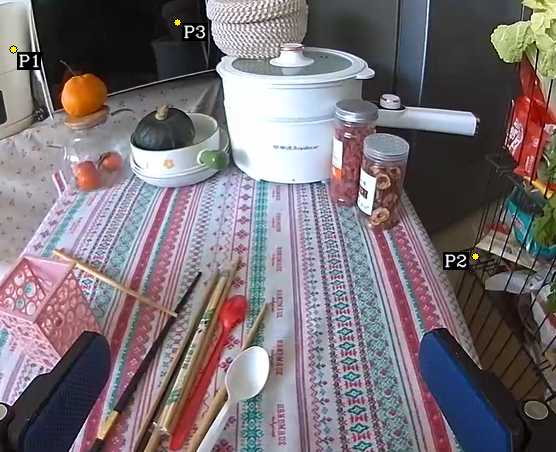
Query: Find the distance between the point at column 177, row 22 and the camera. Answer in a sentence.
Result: In this image, the depth of the point at column 177, row 22 is roughly 25.2 inches.
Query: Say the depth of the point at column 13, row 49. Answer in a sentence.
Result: From the lens, the point at column 13, row 49 is about 21.6 inches away.
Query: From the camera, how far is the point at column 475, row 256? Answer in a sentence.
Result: Looking through the camera, the point at column 475, row 256 is about 22.3 inches away.
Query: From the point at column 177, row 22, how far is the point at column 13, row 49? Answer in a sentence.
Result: A string stretched from the point at column 177, row 22 to the point at column 13, row 49 would measure 14.1 inches.
